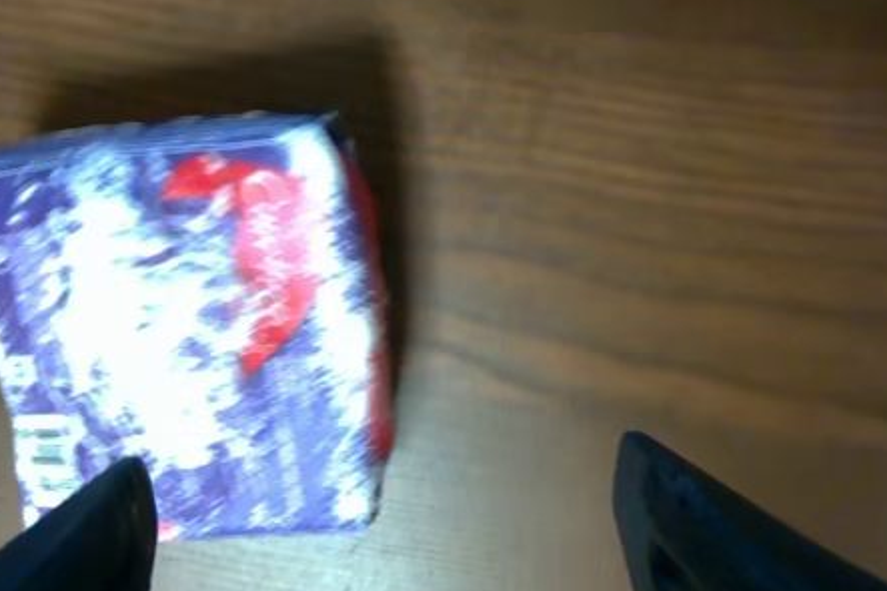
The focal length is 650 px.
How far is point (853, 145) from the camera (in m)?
0.208
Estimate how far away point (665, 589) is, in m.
0.081
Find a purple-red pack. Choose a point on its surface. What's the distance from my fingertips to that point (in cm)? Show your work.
Where the fingertips would meet: at (363, 500), depth ≈ 9.5 cm
Purple-red pack: at (167, 255), depth ≈ 17.8 cm
Forward = object depth - fingertip depth = 17.8 - 9.5 = 8.3 cm
Right of the fingertips ≈ -5.4 cm
Down from the fingertips ≈ -3.7 cm
Total distance = √(forward² + right² + down²) = √(8.3² + (-5.4)² + (-3.7)²) = 10.6 cm
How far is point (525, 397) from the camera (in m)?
0.237
